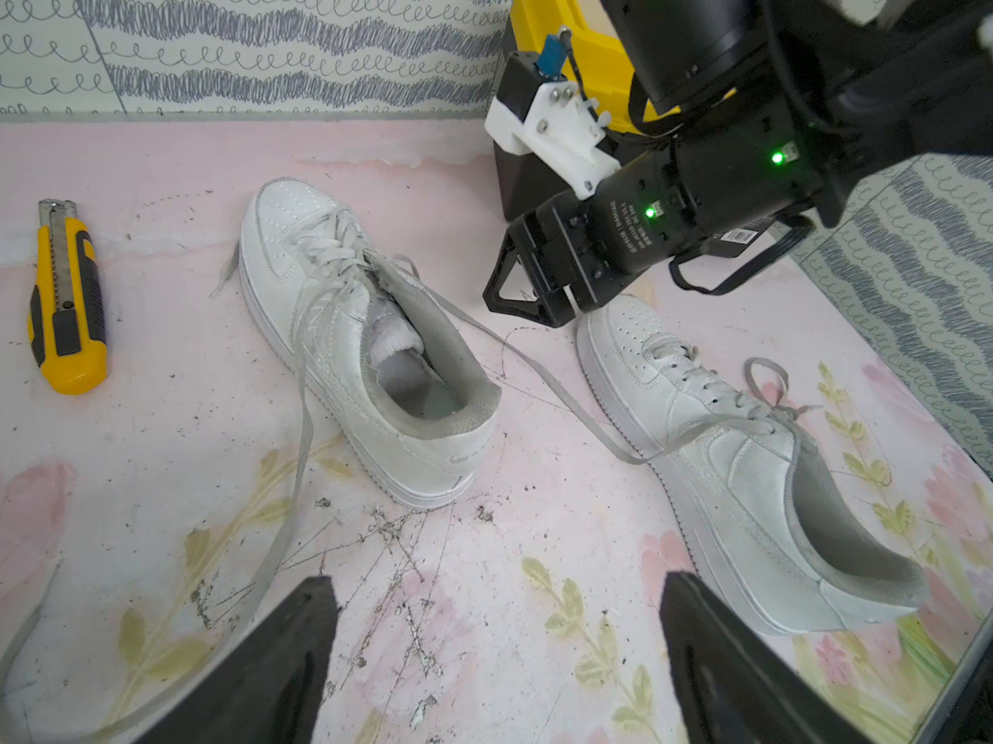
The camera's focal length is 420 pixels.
**To slide the shoe near x=781, y=549 horizontally in the image until it touches the yellow utility knife near x=66, y=327, which way does the shoe near x=781, y=549 move, right or left?**
left

**If the yellow utility knife near x=66, y=327 is to end up where the shoe near x=781, y=549 is now, must it go left or right in the camera view?**
right

